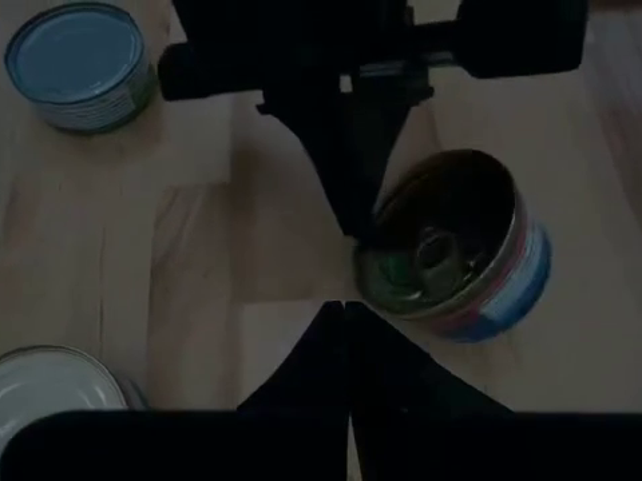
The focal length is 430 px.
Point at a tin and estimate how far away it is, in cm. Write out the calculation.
Location: (79, 68)
Opposite edges: (19, 91), (143, 46)
Size in the image = √((143 − 19)² + (91 − 46)²) = 132 px
Actual size ≈ 7.9 cm
Depth = focal length × actual size / size in the image = 430 × 7.9 / 132 = 25.7 cm
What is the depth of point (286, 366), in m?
0.069
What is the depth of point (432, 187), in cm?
21.3
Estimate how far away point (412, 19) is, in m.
0.195
